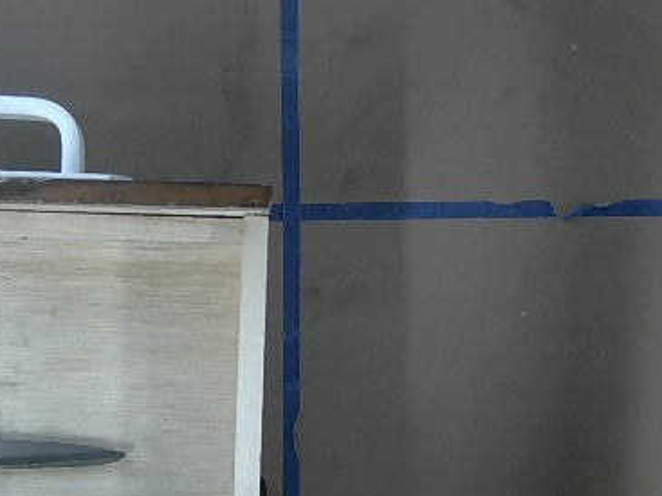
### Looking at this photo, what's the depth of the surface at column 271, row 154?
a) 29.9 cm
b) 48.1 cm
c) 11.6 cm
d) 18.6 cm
b

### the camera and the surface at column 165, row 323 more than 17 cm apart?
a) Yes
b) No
a

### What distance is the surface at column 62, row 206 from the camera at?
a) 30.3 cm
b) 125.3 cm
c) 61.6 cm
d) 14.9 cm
a

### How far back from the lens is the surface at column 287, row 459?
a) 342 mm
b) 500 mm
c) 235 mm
b

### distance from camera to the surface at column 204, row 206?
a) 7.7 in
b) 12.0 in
b

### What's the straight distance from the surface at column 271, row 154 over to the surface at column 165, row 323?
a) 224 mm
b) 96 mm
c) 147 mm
c

